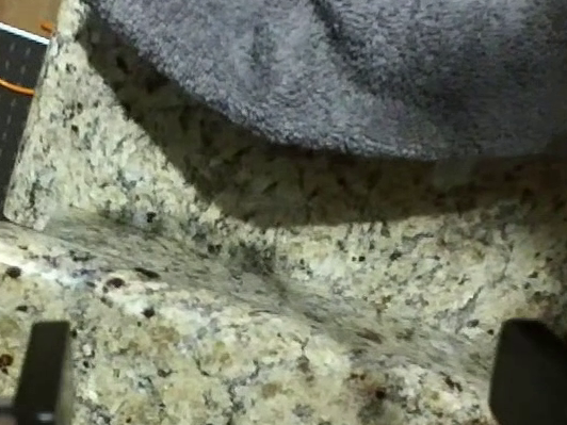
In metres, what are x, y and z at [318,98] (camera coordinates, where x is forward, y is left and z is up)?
(0.329, -0.013, 0.046)

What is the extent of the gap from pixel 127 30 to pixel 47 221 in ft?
0.428

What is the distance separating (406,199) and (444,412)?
0.134 m

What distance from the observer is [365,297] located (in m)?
0.448

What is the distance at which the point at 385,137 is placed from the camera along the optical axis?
13.58 inches

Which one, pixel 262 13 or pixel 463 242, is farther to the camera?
pixel 463 242

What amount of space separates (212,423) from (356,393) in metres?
0.061

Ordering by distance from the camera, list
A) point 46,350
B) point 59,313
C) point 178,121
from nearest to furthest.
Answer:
point 46,350, point 59,313, point 178,121

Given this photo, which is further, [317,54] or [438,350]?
[438,350]

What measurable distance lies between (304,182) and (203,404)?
0.148m

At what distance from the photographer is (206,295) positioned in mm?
327

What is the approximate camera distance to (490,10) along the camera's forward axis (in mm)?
337

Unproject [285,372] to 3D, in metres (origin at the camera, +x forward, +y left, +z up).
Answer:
(0.325, -0.001, -0.066)

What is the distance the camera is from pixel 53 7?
1196 millimetres

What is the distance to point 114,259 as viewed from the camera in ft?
1.059

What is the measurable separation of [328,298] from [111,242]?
0.405 feet

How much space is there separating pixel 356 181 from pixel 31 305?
0.197 metres

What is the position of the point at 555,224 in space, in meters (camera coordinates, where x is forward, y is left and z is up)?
(0.452, -0.143, -0.008)

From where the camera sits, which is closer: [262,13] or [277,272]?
[262,13]

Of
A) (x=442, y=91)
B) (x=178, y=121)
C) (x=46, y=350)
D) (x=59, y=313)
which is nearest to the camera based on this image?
(x=46, y=350)

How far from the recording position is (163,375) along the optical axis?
31.8cm

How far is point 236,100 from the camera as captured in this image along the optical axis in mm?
314

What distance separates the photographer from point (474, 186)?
441 mm
